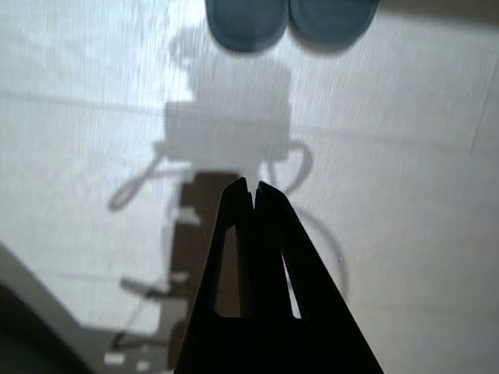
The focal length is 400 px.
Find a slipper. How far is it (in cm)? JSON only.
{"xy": [246, 5], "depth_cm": 36.8}
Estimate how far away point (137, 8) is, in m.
0.382
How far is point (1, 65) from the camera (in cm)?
39.4
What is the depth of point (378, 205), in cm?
44.4
